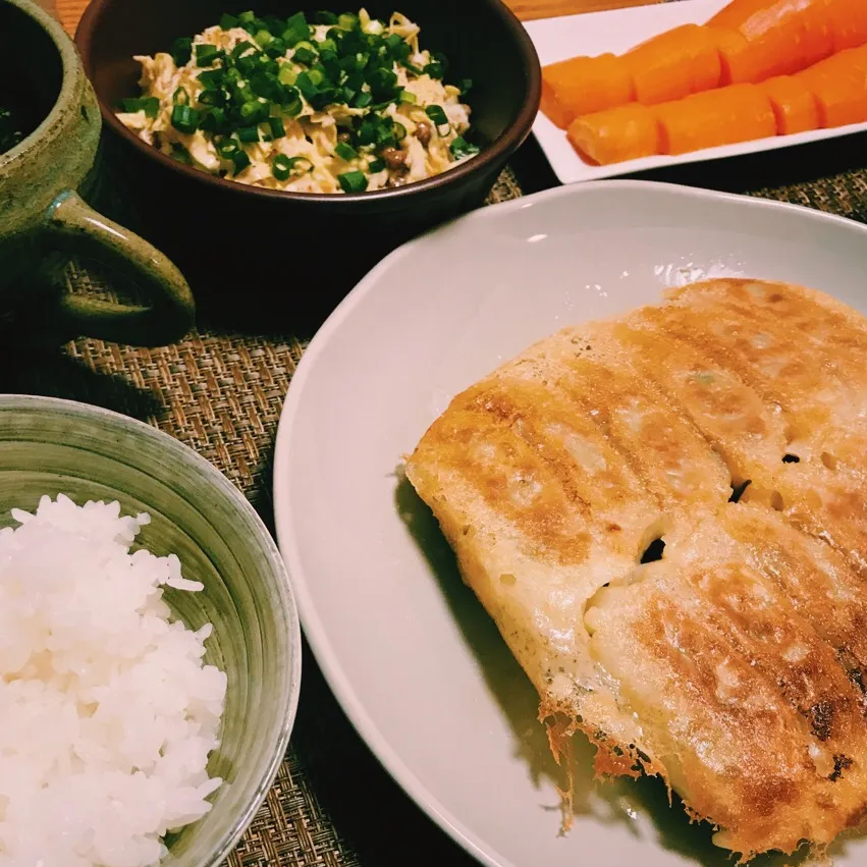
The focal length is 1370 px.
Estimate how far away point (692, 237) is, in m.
0.515
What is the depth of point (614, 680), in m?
0.381
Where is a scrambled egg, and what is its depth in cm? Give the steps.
Location: (313, 123)
Opposite edges: (123, 111), (466, 129)
Size in pixels = √((466 − 123)² + (129 − 111)²) = 343 px
Actual size ≈ 12.2 cm
Depth = focal length × actual size ÷ size in pixels = 1370 × 12.2 ÷ 343 = 48.7 cm
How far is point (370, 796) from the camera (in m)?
0.385
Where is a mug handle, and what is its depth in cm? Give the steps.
Location: (128, 260)
Opposite edges: (53, 201), (175, 337)
Size in pixels = √((175 − 53)² + (337 − 201)²) = 183 px
Actual size ≈ 5.2 cm
Depth = focal length × actual size ÷ size in pixels = 1370 × 5.2 ÷ 183 = 38.9 cm
